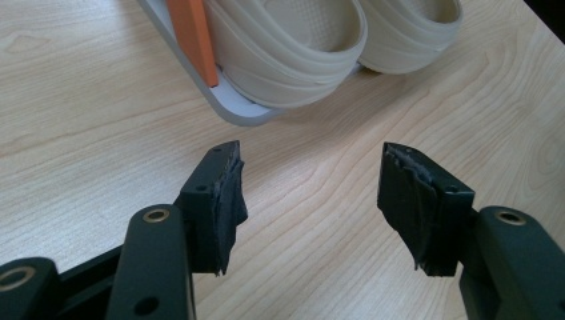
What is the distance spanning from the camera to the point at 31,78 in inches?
6.20

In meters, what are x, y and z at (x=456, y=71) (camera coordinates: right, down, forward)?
(0.184, -0.094, 0.305)

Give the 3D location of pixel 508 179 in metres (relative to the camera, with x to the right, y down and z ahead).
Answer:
(0.208, 0.018, 0.265)

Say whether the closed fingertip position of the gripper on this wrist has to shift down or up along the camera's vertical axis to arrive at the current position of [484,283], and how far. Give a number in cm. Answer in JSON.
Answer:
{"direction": "down", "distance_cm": 2.6}

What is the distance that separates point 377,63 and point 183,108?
5.89 inches

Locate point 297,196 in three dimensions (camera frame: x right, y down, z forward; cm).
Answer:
(1.0, 2.3, 18.5)

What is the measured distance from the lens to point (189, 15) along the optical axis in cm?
15.5

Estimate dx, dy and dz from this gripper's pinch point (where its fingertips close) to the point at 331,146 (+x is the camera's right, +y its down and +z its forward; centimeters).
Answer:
(2.5, -1.2, 9.8)

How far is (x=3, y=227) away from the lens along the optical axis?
0.129 meters

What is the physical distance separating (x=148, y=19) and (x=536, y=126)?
39.6cm

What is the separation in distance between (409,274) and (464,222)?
5.52 inches

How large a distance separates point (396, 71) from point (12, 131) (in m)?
0.247

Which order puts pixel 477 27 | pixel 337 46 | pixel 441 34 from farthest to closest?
pixel 477 27, pixel 441 34, pixel 337 46

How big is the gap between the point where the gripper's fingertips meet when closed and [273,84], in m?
0.072

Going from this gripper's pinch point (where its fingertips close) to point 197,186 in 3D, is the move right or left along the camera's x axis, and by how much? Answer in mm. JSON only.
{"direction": "left", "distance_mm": 32}

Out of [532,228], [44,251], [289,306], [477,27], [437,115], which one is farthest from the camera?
[477,27]

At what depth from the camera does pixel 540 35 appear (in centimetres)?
41.4

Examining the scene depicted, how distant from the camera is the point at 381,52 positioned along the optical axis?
217 mm

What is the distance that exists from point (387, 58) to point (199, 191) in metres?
0.196

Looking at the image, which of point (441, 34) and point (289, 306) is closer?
point (289, 306)

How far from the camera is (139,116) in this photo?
6.68 inches

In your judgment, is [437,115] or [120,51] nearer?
[120,51]

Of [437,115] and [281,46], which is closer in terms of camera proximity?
[281,46]

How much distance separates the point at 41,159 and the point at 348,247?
6.95 inches

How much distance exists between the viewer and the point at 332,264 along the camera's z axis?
0.175 metres

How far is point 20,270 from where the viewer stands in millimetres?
55

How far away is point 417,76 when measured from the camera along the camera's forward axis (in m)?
0.277
